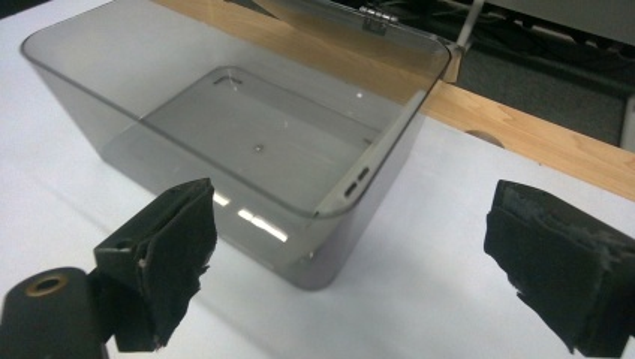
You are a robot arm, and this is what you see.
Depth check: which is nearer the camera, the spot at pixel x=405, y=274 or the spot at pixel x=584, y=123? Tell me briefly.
Looks like the spot at pixel x=405, y=274.
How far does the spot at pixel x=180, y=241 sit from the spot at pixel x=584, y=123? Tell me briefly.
Best guess: 1725 millimeters.
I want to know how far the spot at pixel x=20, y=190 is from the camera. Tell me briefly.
Approximately 247 millimeters.
